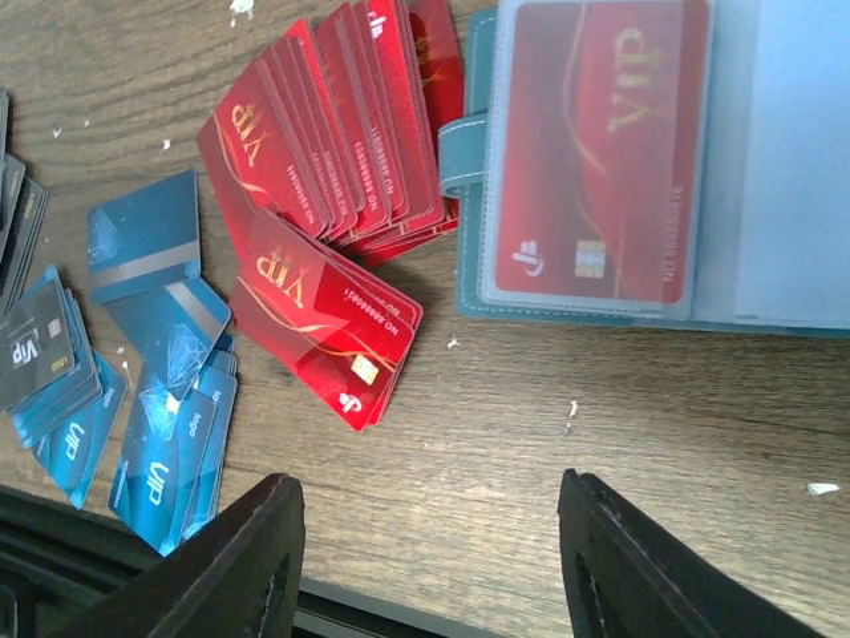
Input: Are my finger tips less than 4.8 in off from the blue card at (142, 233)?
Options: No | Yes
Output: No
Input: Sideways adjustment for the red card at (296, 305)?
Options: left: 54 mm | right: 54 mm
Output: left: 54 mm
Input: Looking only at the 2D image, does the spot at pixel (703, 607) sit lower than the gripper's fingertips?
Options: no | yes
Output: yes
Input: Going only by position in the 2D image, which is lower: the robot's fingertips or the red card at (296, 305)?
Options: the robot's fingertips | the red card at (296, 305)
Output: the robot's fingertips
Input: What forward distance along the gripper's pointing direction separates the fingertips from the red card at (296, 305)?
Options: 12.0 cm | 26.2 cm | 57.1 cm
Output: 12.0 cm
